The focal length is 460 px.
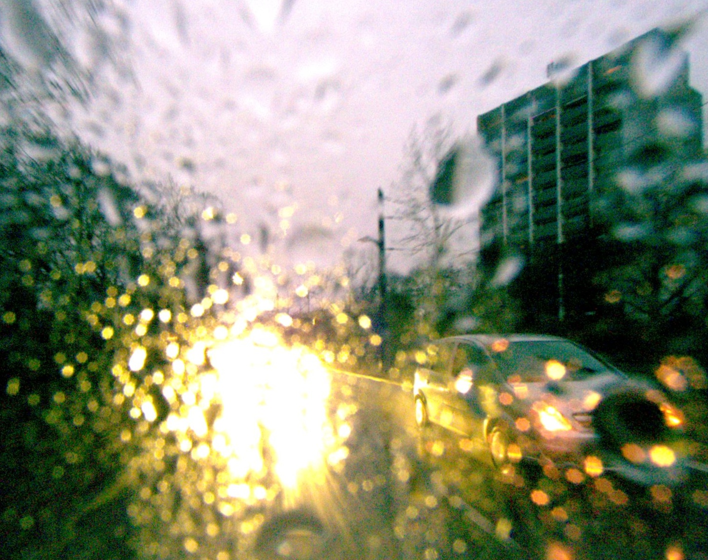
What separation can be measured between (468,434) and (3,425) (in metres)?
7.19

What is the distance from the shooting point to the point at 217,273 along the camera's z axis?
34155 mm

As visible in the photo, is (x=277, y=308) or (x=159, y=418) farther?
(x=277, y=308)

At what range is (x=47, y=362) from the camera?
1147cm

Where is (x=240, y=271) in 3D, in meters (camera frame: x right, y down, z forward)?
(-8.79, -0.73, 34.83)

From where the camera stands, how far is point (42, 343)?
41.5 feet

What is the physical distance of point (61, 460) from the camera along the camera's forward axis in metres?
5.42

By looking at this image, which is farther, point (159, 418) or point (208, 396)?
point (208, 396)

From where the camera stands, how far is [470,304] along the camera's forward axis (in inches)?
2537

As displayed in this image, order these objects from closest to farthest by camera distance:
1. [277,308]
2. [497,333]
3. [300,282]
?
[300,282]
[497,333]
[277,308]

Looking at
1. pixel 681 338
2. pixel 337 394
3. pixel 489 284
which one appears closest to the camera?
pixel 337 394

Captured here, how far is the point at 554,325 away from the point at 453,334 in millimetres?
16879

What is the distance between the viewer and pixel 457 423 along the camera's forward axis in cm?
636

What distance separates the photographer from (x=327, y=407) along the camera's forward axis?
38.9ft

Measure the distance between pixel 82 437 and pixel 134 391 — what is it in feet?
22.8

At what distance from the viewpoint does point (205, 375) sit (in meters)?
22.1

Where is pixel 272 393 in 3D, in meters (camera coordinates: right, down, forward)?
(-2.57, 3.50, 13.91)

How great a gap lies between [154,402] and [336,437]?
19.7 feet

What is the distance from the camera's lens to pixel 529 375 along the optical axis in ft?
19.5

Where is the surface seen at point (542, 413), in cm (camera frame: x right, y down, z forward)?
(214, 157, 569)

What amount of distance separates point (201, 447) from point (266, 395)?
6834mm

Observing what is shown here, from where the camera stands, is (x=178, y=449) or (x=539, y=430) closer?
(x=539, y=430)

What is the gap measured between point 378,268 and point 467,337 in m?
36.4
